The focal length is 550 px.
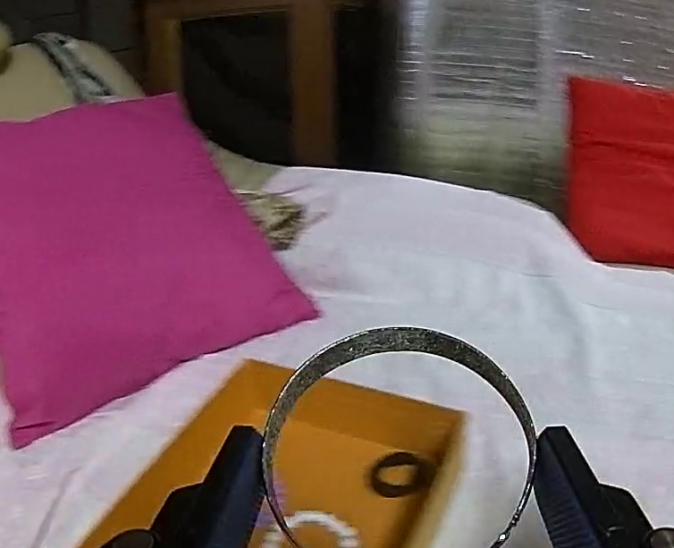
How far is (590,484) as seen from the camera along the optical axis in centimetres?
8.6

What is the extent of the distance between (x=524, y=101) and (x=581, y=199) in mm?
284

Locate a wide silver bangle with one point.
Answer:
(396,343)

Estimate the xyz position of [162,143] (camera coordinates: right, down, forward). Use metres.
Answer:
(-0.218, -0.161, 0.643)

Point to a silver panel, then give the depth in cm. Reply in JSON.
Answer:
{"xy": [575, 41], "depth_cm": 96.2}

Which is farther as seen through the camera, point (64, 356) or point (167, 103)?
point (167, 103)

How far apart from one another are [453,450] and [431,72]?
940 millimetres

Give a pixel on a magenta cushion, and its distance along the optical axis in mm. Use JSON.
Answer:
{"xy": [101, 256], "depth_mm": 527}

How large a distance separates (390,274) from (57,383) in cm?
44.0

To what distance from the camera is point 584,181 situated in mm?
914

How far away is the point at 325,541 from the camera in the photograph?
1.154 ft

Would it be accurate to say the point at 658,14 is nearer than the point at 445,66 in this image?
Yes

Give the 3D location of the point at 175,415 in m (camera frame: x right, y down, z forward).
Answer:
(-0.157, 0.133, 0.501)

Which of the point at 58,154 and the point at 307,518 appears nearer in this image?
the point at 307,518

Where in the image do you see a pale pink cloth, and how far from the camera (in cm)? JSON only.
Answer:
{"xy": [664, 327], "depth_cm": 58.9}

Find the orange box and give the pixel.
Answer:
(450, 434)

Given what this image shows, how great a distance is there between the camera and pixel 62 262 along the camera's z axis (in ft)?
1.646

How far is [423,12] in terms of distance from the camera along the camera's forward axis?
1053 millimetres

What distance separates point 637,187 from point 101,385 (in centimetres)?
89.1

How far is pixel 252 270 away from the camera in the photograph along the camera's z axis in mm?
631

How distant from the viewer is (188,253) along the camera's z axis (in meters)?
0.586

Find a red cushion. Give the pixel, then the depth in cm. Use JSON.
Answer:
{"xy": [664, 175], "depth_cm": 85.8}

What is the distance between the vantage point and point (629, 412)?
45.3 cm
